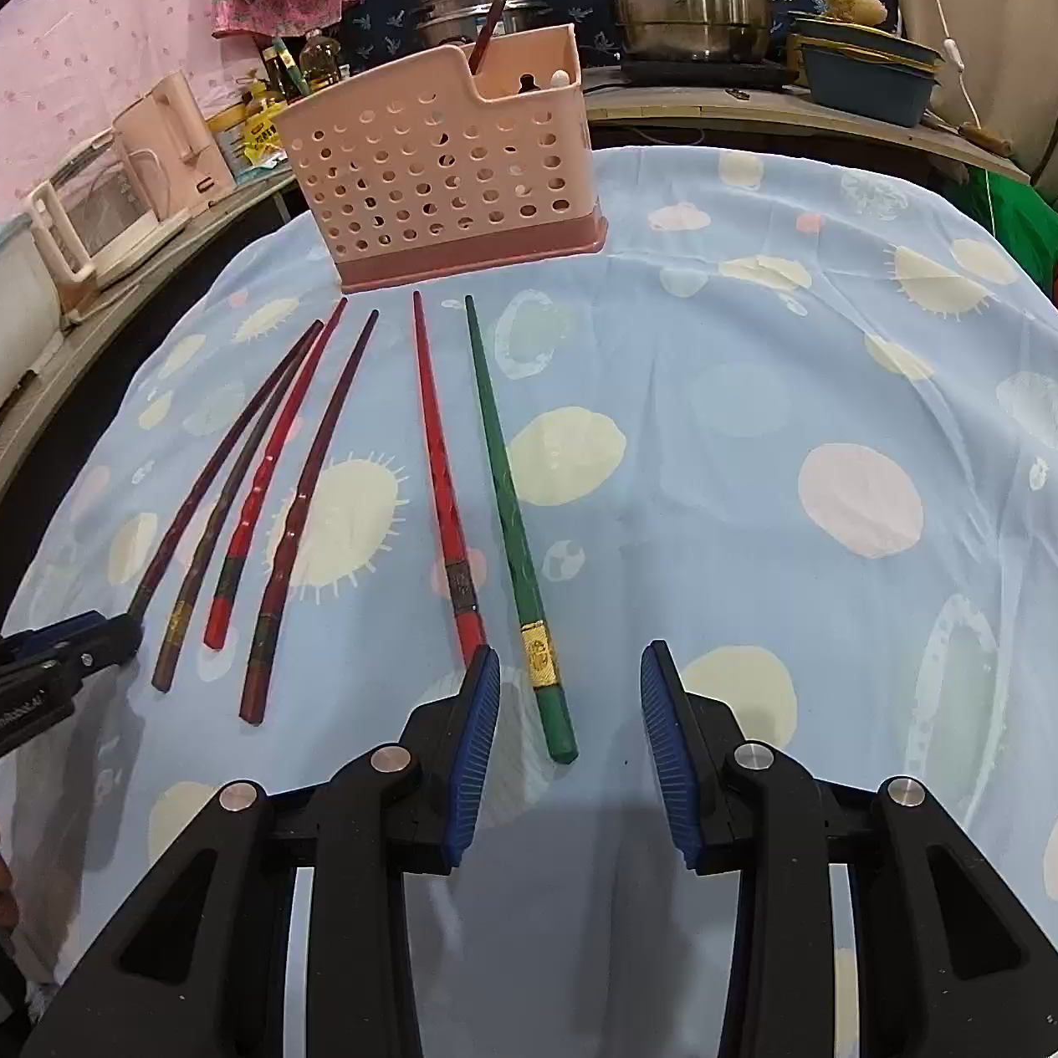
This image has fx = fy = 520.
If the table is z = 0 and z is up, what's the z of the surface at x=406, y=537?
around 0.0 centimeters
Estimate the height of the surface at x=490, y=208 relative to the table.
around 3.7 centimeters
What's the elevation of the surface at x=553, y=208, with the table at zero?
around 2.9 centimeters
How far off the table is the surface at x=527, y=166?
around 5.9 centimeters
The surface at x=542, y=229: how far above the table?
around 1.7 centimeters
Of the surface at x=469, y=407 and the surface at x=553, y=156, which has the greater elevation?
the surface at x=553, y=156
